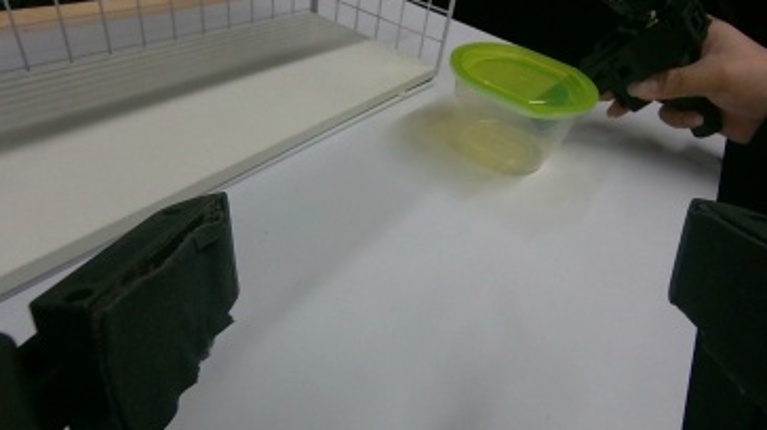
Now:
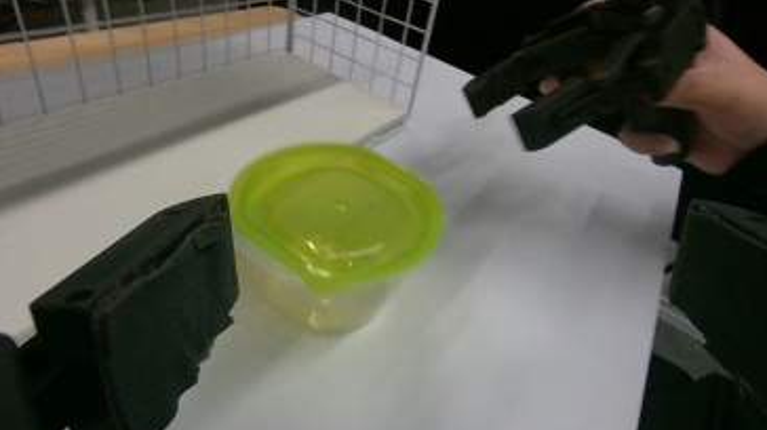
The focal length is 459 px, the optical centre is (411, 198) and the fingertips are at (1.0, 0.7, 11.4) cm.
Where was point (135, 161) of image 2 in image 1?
[159, 104]
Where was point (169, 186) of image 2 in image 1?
[192, 128]
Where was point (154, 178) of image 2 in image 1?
[178, 120]
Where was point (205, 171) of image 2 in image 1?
[229, 116]
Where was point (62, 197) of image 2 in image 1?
[85, 134]
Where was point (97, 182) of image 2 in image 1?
[121, 122]
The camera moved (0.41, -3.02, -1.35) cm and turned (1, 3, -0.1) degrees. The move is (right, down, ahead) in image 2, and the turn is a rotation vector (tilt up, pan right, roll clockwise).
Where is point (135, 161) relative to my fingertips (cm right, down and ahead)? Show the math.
In image 1: (159, 104)
Lens distortion: small
With the camera's turn undone = (159, 104) rotated by (-1, -3, 0.1) degrees = (128, 109)
Parallax in y = 109 - 161 = -52 px
Pixels from centre = 109 - 198 = -89 px
Depth = (focal length · move down - pixels from centre · move ahead) / parallax = (459 · (-3.02) - (-89) · (-1.35)) / (-52) = (-1386.18 - 120.15) / (-52) = -1506.33 / (-52) = 29.0 cm
Right of the camera ≈ -17.6 cm
Down from the camera ≈ -2.4 cm
From the fingertips = (right, down, depth) - fingertips = (-17.6, -2.4, 29.0) - (1.0, 0.7, 11.4) = (-18.6, -3.1, 17.6) cm
If I closed now, would that point be between the fingertips? no
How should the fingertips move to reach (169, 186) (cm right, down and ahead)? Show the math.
In image 1: (192, 128)
Lens distortion: small
With the camera's turn undone = (192, 128) rotated by (-1, -3, 0.1) degrees = (162, 134)
Parallax in y = 134 - 186 = -52 px
Pixels from centre = 134 - 198 = -64 px
Depth = (focal length · move down - pixels from centre · move ahead) / parallax = (459 · (-3.02) - (-64) · (-1.35)) / (-52) = (-1386.18 - 86.4) / (-52) = -1472.58 / (-52) = 28.3 cm
Right of the camera = (x - centre x) · depth / focal length = (169 - 411) · 28.3 / 459 = -14.9 cm
Down from the camera = (y - centre y) · depth / focal length = (186 - 198) · 28.3 / 459 = -0.7 cm
From the fingertips = (right, down, depth) - fingertips = (-14.9, -0.7, 28.3) - (1.0, 0.7, 11.4) = (-15.9, -1.4, 16.9) cm
If I closed now, would that point be between the fingertips? no
